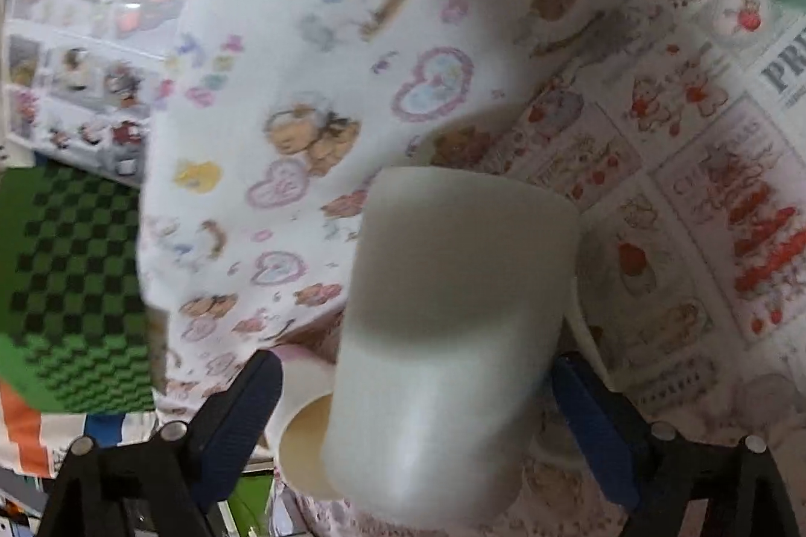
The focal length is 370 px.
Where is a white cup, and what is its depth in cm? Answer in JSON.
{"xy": [465, 261], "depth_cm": 9.3}
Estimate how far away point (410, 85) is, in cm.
12.3
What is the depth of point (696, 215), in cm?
9.9
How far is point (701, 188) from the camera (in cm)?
9.7
